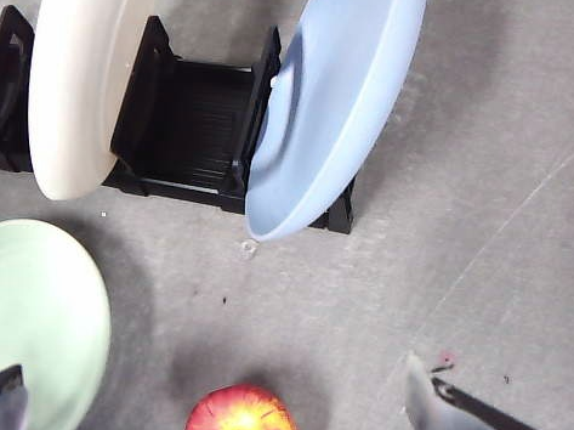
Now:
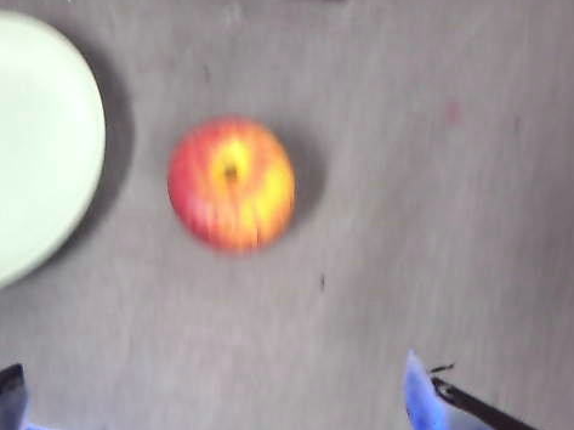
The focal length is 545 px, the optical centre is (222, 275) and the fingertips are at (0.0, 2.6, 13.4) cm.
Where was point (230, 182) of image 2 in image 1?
out of view
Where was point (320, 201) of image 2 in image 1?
out of view
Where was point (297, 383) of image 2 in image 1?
out of view
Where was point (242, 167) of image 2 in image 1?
out of view
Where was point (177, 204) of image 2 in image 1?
out of view
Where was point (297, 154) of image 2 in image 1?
[305, 389]
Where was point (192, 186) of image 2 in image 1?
out of view
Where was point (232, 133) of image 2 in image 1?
[240, 406]
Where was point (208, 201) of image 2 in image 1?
out of view
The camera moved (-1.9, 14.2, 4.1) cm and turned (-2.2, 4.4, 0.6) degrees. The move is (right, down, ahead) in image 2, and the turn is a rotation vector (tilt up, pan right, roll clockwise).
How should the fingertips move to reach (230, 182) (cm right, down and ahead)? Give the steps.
Same point in image 1: out of view, so can't triangulate
Estimated depth ≈ 28.9 cm
Right of the camera = (x - centre x) × depth / focal length = (230 - 222) × 28.9 / 545 = 0.4 cm
Down from the camera = (y - centre y) × depth / focal length = (182 - 275) × 28.9 / 545 = -4.9 cm
From the fingertips = (right, down, depth) - fingertips = (0.4, -4.9, 28.9) - (0.0, 2.6, 13.4) = (0.4, -7.5, 15.5) cm
Would closing now pinch that exact spot? no
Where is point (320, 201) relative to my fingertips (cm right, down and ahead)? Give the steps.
Same point in image 1: out of view, so can't triangulate
Estimated depth ≈ 34.0 cm
Right of the camera = (x - centre x) × depth / focal length = (320 - 222) × 34.0 / 545 = 6.1 cm
Down from the camera = (y - centre y) × depth / focal length = (201 - 275) × 34.0 / 545 = -4.6 cm
From the fingertips = (right, down, depth) - fingertips = (6.1, -4.6, 34.0) - (0.0, 2.6, 13.4) = (6.1, -7.2, 20.6) cm
Would closing now pinch that exact spot? no
